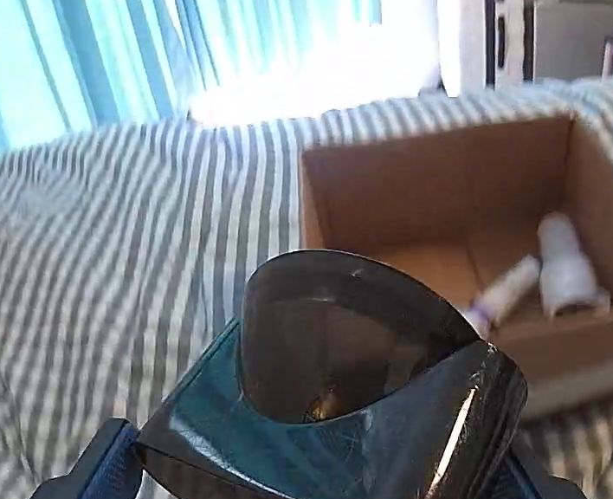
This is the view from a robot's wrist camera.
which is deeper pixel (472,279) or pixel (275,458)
Pixel (472,279).

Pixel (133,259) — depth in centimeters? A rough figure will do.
47 centimetres.

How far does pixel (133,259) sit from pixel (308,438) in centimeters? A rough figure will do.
42 centimetres.

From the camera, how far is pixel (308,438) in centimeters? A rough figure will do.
8 centimetres.

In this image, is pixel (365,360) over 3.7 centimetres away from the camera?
Yes.

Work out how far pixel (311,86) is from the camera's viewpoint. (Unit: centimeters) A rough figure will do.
201 centimetres.

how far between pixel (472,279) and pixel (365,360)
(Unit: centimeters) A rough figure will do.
33 centimetres.

